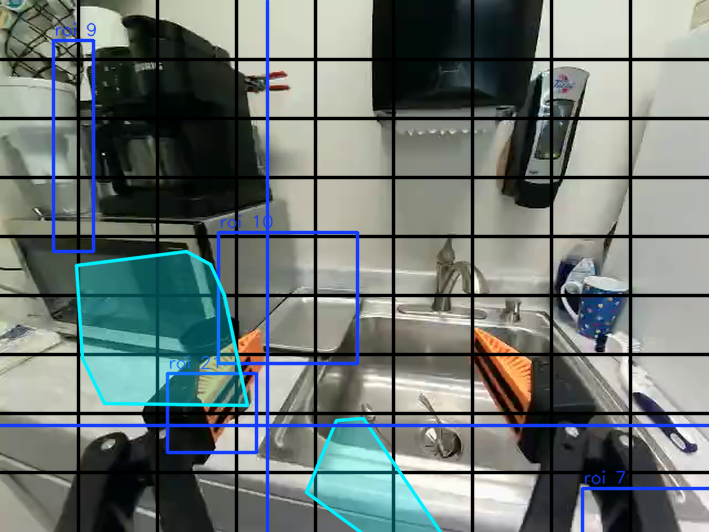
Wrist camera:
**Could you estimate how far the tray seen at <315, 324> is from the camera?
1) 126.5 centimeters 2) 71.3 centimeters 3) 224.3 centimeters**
2

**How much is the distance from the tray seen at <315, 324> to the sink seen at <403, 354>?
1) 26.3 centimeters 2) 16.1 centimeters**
1

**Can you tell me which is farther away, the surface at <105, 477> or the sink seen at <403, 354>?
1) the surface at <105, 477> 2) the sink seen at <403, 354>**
2

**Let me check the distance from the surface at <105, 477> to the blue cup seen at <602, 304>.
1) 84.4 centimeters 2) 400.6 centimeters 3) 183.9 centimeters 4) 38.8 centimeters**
1

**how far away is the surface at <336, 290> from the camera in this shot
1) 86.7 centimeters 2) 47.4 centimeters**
1

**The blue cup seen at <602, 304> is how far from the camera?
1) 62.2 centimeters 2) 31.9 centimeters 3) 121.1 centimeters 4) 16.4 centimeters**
1

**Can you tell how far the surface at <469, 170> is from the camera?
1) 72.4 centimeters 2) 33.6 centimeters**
1

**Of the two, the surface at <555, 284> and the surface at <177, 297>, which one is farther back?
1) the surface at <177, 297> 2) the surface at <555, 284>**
2

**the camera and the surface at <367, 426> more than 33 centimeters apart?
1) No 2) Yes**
2

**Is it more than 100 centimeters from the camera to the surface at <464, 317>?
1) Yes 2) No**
2

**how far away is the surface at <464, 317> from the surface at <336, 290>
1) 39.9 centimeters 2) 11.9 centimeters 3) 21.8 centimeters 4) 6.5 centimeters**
1

